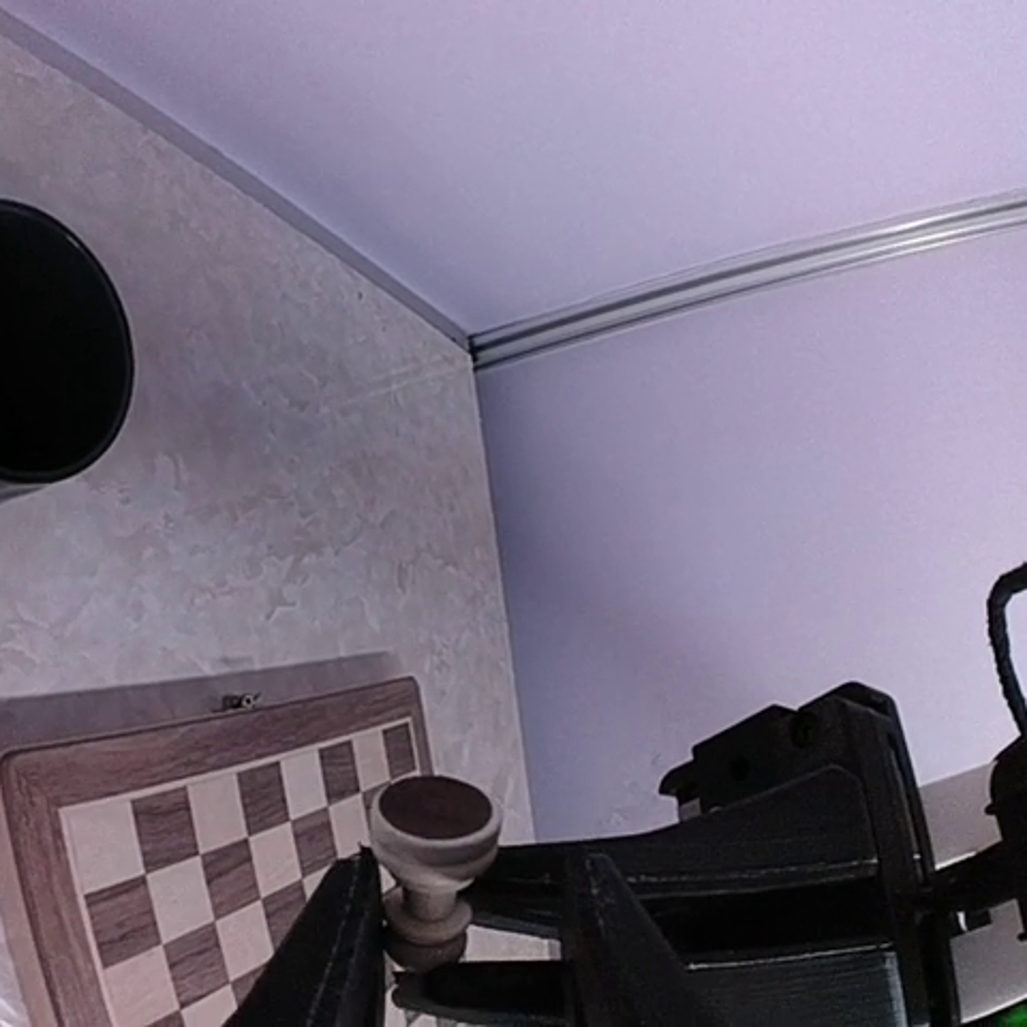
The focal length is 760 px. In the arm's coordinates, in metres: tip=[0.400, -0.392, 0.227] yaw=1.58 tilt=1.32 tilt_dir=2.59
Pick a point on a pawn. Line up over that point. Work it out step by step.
Pawn: pixel (433, 824)
Going straight down, the gripper lands at: (472, 888)
Offset right in the image: about -0.014 m
Offset up in the image: about 0.008 m
Image right, in the arm's axes = (cos(yaw), sin(yaw)) = (cos(1.58), sin(1.58)) = (-0.009, 1.000)
Image up, in the arm's axes = (-sin(yaw), cos(yaw)) = (-1.000, -0.009)
Move = offset right * image right + offset up * image up = -0.014 * (-0.009, 1.000) + 0.008 * (-1.000, -0.009) = (-0.008, -0.014) m
New position = tip + move = (0.400, -0.392) + (-0.008, -0.014) = (0.392, -0.406) m
Length of the move = sqrt((-0.008)^2 + (-0.014)^2) = 0.016 m
Lined up before the move (within 0.02 m)? 0.016 < 0.02, so yes
